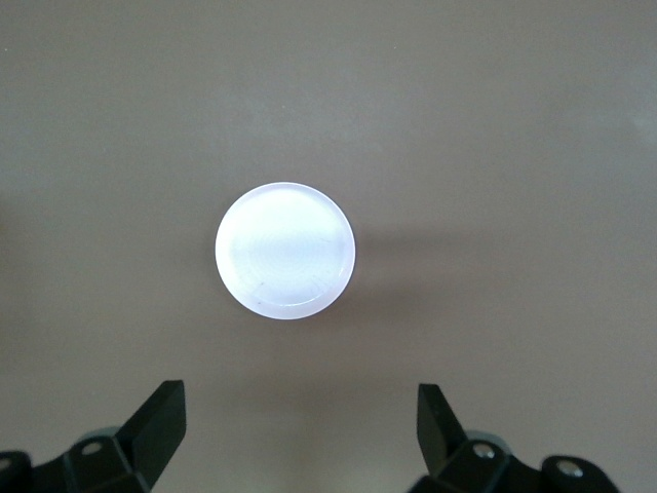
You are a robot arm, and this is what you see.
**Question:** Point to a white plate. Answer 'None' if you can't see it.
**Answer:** (285, 250)

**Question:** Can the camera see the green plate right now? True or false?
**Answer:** False.

